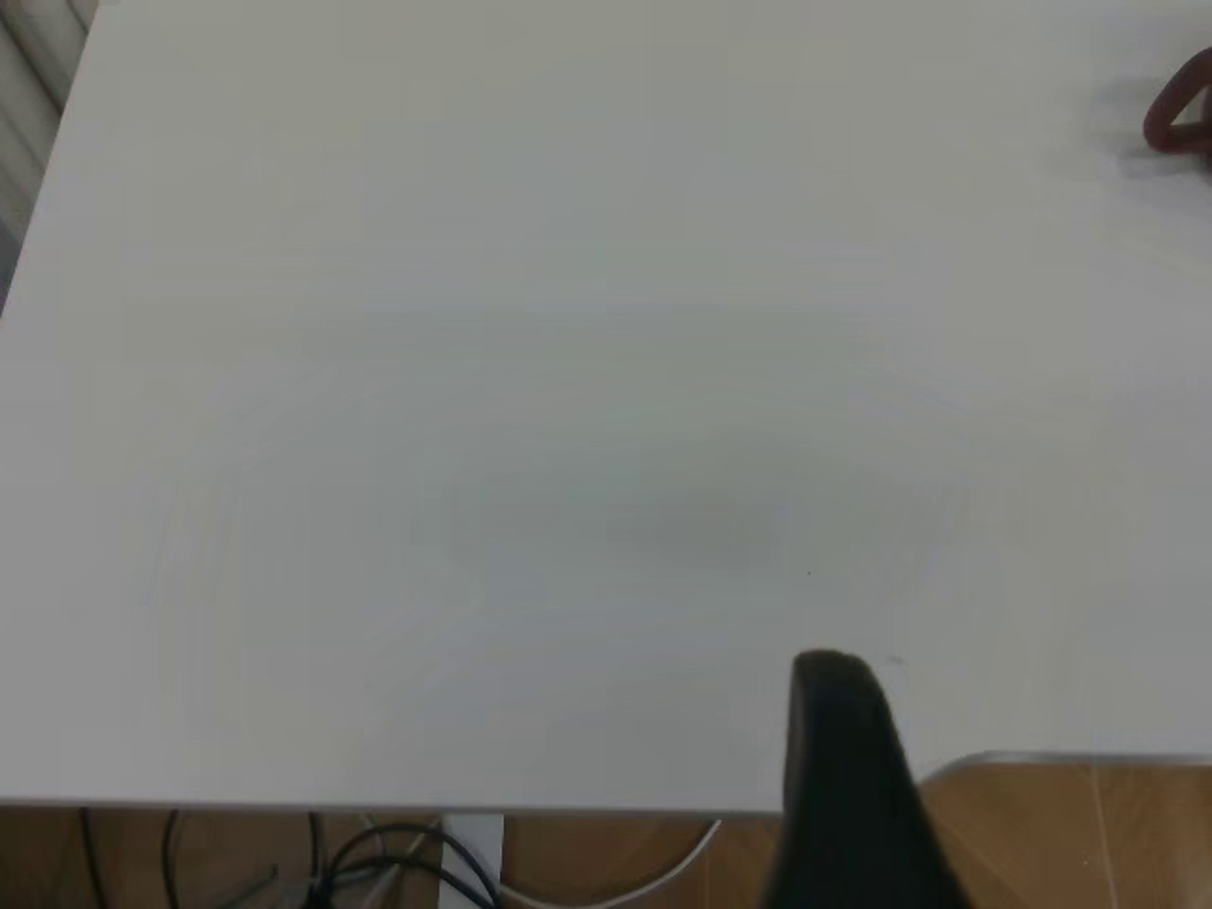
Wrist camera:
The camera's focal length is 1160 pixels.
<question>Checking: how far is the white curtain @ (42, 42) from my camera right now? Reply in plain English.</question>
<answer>The camera is 65.7 centimetres from the white curtain @ (42, 42).</answer>
